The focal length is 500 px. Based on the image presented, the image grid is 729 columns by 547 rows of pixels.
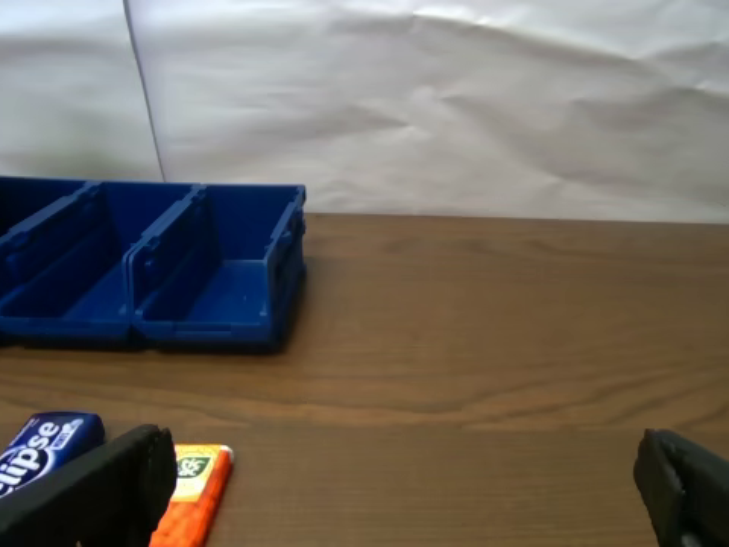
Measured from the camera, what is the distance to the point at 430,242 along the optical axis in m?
0.556

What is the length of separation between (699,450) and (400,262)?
44.0cm

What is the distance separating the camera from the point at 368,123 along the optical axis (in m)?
0.550

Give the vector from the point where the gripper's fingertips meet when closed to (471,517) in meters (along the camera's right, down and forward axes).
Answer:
(0.049, 0.101, 0.165)

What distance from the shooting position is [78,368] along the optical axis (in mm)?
378

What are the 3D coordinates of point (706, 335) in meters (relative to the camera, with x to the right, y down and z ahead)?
(0.294, 0.053, 0.400)

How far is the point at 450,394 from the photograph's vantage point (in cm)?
34.6

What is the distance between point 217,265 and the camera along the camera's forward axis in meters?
0.494

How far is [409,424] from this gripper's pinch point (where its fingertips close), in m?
0.235

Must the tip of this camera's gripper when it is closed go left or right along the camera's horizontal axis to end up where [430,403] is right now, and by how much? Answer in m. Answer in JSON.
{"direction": "right", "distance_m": 0.036}

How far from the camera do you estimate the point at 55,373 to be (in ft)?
1.227

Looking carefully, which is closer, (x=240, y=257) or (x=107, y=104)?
(x=240, y=257)

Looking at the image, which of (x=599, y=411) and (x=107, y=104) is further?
(x=107, y=104)

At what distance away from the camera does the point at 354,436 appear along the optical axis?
12.41 inches

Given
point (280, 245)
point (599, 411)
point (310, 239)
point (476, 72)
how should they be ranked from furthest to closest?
1. point (310, 239)
2. point (476, 72)
3. point (280, 245)
4. point (599, 411)

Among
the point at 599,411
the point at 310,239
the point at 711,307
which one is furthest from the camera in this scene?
the point at 310,239

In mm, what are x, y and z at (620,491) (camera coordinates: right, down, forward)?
(148, 126, 273)

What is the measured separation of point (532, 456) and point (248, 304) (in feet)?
0.864

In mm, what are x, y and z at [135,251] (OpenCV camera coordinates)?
(-158, -15, 361)

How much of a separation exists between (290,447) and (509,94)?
41.9 centimetres

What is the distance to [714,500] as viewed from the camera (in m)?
0.071

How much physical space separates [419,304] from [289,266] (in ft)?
0.395

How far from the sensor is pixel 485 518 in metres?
0.262

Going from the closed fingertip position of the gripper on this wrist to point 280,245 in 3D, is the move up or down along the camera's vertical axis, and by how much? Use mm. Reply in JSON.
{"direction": "up", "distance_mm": 53}

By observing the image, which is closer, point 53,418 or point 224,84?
point 53,418

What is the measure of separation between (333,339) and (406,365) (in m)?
0.066

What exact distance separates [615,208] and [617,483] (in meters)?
0.403
